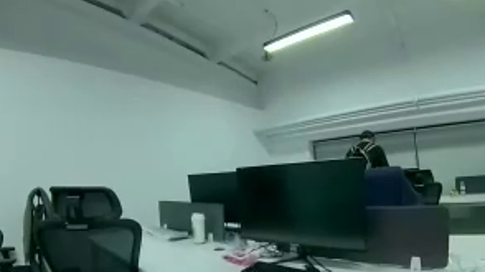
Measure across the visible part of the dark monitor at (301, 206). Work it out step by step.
Physical size ≈ 34.4 cm
Edge pixels: (301, 164), (301, 244)
Apparent size = 244 − 164 = 80 px
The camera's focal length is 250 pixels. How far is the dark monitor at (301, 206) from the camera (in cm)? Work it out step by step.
Distance = focal length × physical size / apparent size = 250 × 34.4 / 80 = 107.5 cm
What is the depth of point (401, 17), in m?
2.908
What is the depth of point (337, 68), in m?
3.915
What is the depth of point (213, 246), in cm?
146.9
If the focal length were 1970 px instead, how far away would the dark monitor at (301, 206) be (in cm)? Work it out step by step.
Distance = focal length × physical size / apparent size = 1970 × 34.4 / 80 = 847.1 cm
